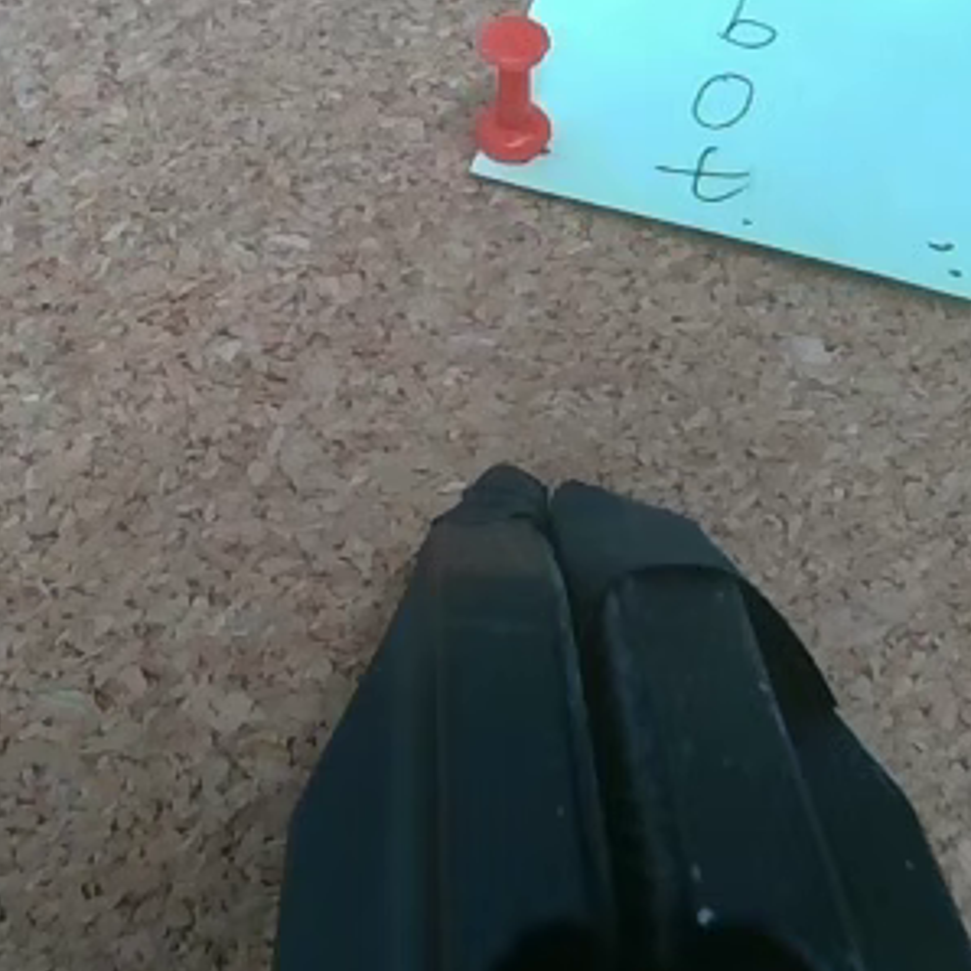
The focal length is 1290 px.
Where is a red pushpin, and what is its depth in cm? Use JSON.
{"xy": [513, 128], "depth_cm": 12.7}
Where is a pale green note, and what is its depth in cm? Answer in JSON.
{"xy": [767, 4], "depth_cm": 14.4}
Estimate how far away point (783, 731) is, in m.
0.068
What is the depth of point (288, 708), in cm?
9.8
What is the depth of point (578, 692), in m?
0.068
